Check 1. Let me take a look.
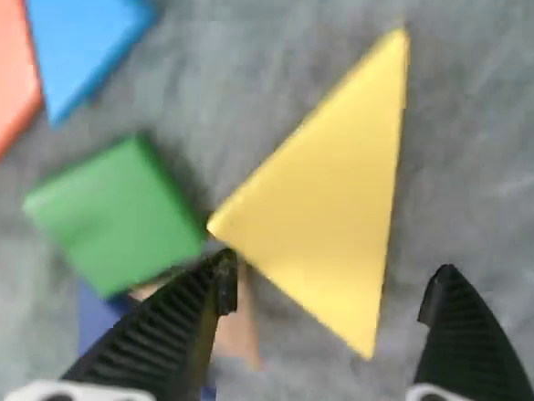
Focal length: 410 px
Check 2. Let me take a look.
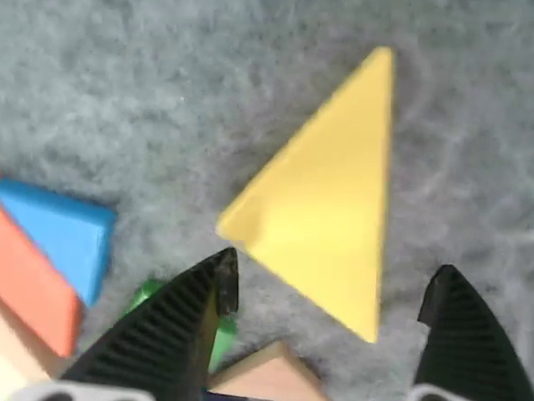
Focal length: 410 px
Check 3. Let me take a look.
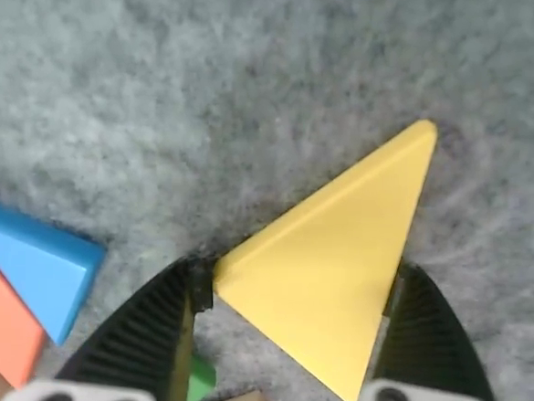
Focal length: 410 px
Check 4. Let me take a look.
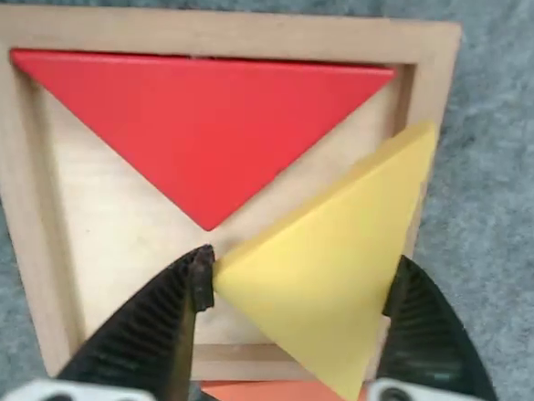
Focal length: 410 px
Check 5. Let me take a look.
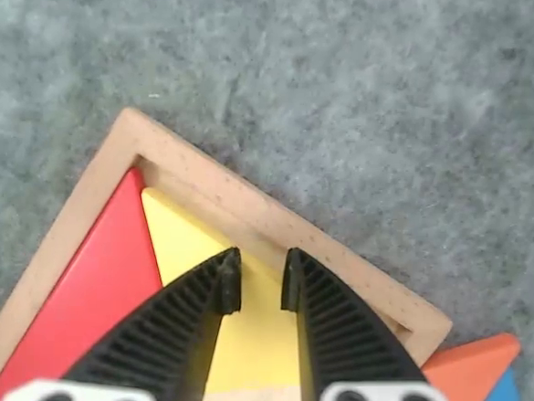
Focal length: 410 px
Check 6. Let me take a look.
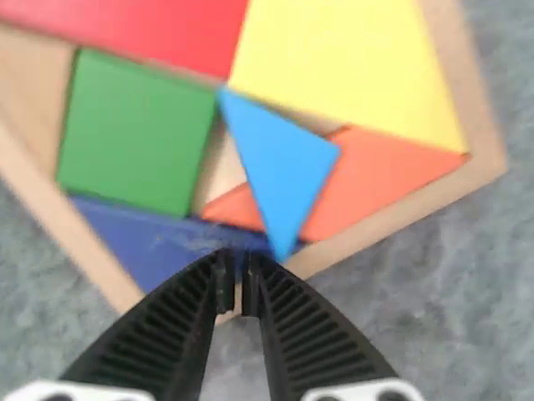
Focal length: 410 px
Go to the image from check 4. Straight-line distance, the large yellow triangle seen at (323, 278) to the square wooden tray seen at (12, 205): 9.0 cm.
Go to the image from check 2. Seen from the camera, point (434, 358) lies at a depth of 8.4 cm.
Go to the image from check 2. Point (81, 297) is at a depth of 13.5 cm.
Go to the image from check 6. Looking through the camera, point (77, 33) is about 9.6 cm away.
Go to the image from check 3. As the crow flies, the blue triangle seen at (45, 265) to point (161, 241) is 2.9 cm.
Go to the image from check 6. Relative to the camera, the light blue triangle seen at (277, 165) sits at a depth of 10.8 cm.
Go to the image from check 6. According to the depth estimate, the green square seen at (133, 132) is 10.5 cm from the camera.
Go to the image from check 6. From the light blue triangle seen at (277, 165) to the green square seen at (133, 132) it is 3.8 cm.
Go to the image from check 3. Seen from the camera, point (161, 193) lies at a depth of 10.6 cm.
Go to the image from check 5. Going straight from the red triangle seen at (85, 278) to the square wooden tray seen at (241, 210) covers 5.1 cm.
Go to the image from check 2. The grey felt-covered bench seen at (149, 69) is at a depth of 11.2 cm.
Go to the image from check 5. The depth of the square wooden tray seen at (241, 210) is 12.2 cm.
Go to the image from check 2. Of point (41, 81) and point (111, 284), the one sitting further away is point (111, 284).
